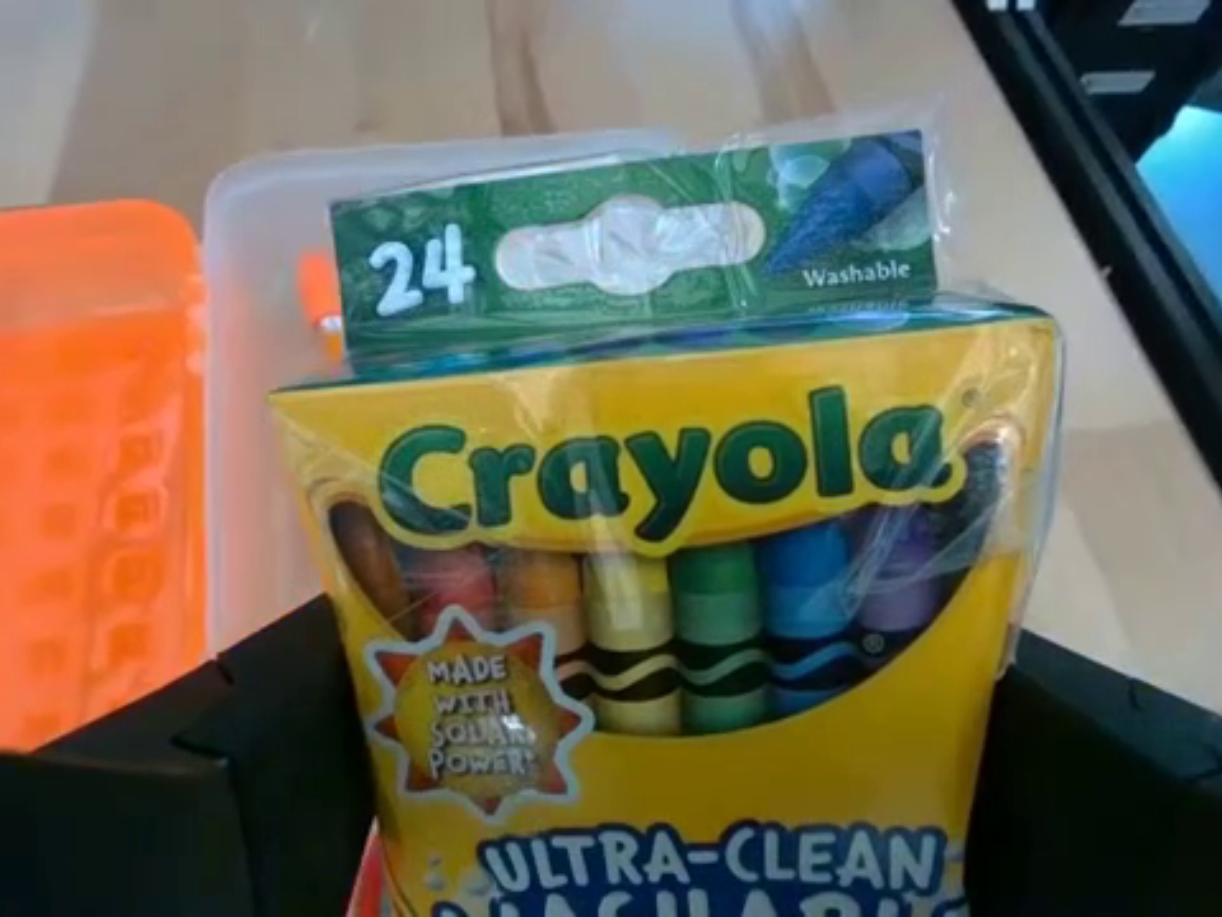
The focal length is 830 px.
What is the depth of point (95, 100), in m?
0.277
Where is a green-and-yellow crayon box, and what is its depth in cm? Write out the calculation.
Position in the image: (681, 536)
Edge pixels: (353, 676), (1018, 599)
Apparent size = √((1018 − 353)² + (676 − 599)²) = 669 px
Actual size ≈ 6.0 cm
Distance from the camera = focal length × actual size ÷ apparent size = 830 × 6.0 ÷ 669 = 7.4 cm
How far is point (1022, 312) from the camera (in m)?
0.070
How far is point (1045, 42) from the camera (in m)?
0.316
